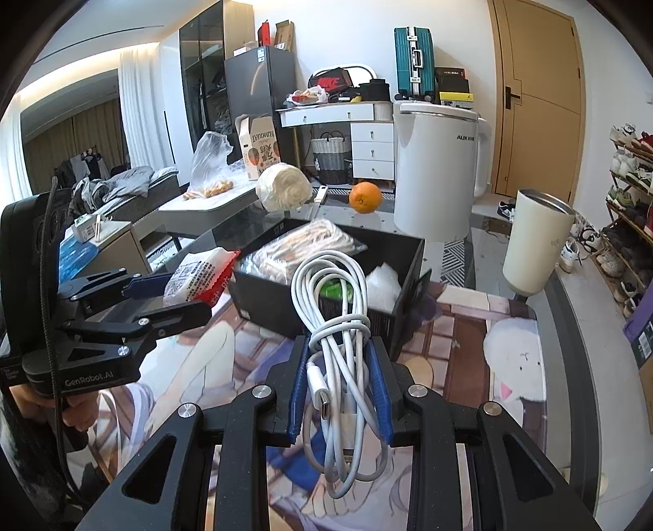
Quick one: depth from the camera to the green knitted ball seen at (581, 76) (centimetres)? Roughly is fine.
not found
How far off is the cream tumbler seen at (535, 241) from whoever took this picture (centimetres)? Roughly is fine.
22
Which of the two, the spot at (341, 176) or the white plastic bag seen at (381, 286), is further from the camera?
spot at (341, 176)
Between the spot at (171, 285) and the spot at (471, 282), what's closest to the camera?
spot at (171, 285)
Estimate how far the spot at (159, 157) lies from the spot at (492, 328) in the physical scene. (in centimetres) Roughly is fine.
395
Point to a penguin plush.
not visible
